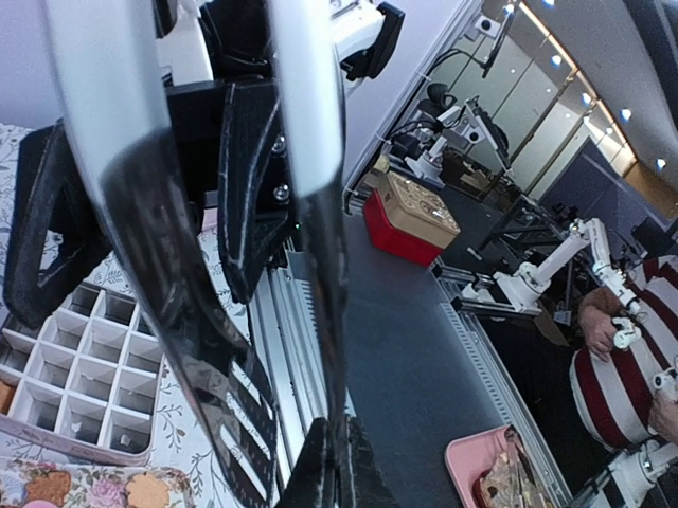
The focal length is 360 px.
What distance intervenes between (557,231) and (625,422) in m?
2.689

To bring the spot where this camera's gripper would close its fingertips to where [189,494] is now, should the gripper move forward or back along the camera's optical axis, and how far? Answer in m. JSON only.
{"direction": "forward", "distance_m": 0.181}

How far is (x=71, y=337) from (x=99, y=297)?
0.181 feet

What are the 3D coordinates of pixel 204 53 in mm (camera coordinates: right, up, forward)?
(-73, 109, 172)

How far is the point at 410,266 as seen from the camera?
856 mm

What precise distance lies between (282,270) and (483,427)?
45.8 centimetres

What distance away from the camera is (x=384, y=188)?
0.902 m

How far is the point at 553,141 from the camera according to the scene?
4067mm

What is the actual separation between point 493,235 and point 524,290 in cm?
285.8

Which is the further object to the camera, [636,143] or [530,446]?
[636,143]

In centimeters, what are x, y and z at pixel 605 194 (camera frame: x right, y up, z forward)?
(267.4, 54.5, 287.8)

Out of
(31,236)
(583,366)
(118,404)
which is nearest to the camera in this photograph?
(31,236)

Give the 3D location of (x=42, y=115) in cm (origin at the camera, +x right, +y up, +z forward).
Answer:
(-61.6, 28.0, 54.9)

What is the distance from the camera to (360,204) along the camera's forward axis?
970mm

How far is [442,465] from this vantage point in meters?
0.456

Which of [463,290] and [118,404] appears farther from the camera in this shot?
[463,290]

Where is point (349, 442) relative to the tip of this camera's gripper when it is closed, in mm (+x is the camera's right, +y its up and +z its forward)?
(3, 7, -18)

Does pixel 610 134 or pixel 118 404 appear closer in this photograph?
pixel 118 404

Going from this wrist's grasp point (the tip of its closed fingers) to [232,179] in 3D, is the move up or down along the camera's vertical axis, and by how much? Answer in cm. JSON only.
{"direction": "up", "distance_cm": 7.2}

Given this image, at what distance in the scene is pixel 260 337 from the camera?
19.16 inches

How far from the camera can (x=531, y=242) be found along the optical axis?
332.1 centimetres

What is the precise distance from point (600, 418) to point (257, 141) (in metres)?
1.068

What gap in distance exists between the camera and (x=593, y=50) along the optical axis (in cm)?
292.9

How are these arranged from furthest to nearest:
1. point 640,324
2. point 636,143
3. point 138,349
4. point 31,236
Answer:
point 636,143
point 640,324
point 138,349
point 31,236

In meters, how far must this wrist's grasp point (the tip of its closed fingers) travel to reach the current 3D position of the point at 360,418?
0.412

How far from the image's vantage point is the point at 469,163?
16.050ft

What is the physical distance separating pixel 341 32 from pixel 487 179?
202.05 inches
